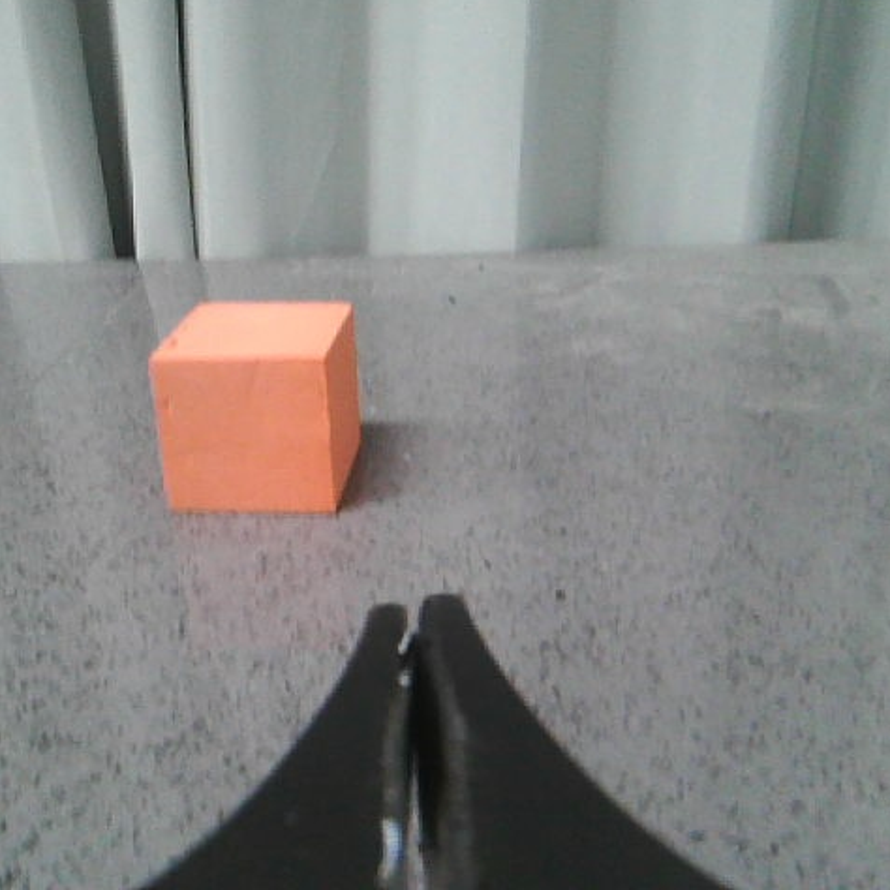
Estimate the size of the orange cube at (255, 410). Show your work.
True size ≈ 8.0 cm
Edge pixels: (255, 303), (255, 509)
Size in pixels = 509 - 303 = 206 px
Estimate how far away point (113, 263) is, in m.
0.655
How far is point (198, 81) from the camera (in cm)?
61.6
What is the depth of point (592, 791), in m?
0.074
